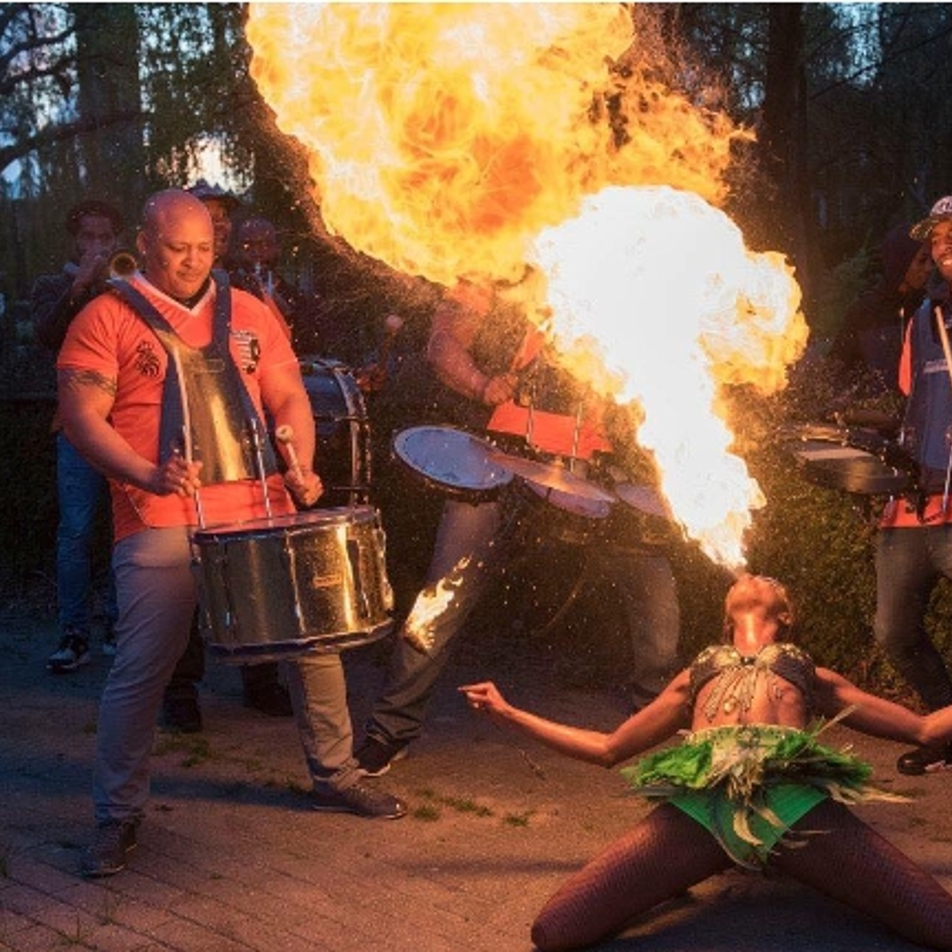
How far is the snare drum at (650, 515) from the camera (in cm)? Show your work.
Endpoints: (645, 483), (645, 547)
Actual size ≈ 26.1 cm
Apparent size = 547 − 483 = 64 px
Focal length ≈ 1630 px
Depth = focal length × actual size / apparent size = 1630 × 26.1 / 64 = 664.7 cm
